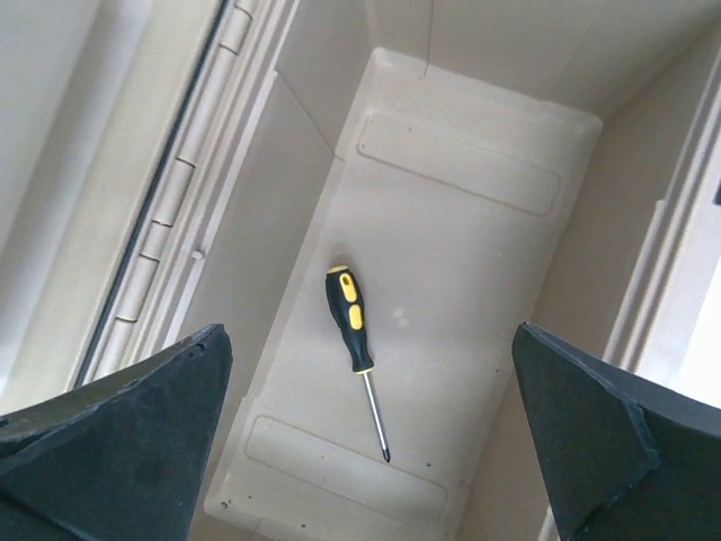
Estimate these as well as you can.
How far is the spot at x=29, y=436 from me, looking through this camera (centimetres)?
Its depth is about 6.7 centimetres.
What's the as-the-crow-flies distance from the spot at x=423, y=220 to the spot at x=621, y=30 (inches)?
~7.2 inches
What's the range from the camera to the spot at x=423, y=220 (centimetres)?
Looks like 39.1 centimetres.
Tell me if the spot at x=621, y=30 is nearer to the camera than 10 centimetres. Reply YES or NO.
NO
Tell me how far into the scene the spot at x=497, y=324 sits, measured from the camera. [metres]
The spot at x=497, y=324 sits about 0.379 metres away.
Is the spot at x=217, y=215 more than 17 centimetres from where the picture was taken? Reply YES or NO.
YES
